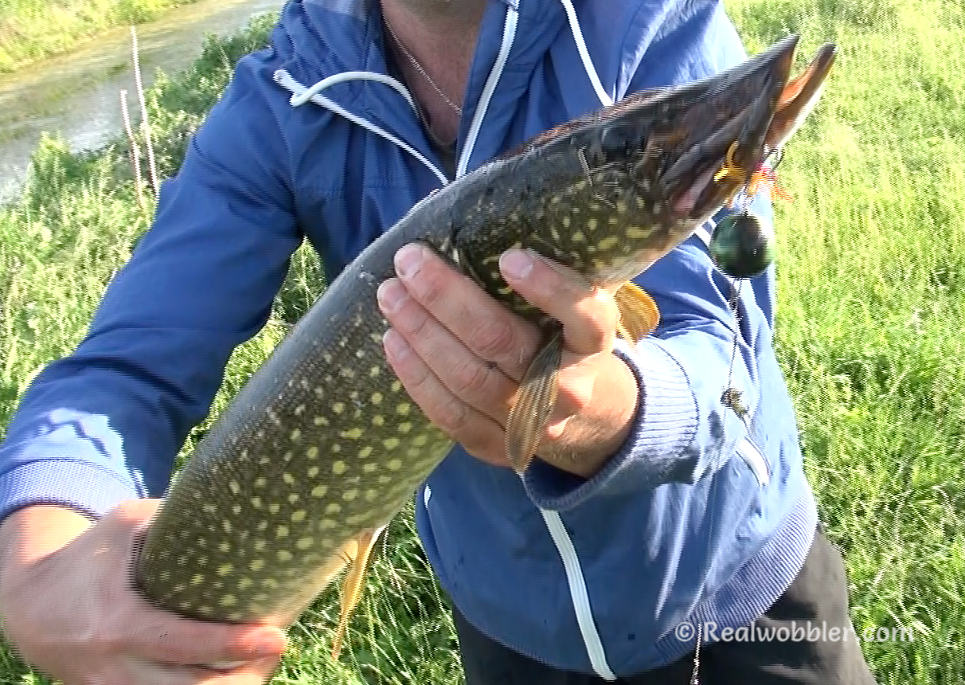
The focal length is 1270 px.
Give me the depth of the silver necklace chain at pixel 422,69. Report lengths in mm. 749
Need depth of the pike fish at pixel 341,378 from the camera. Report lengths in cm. 62.4
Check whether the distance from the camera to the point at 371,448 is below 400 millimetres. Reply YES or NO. NO.
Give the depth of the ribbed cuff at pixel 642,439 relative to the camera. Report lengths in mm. 575
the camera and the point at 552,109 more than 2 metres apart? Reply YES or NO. NO.
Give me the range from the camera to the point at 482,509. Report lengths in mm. 709
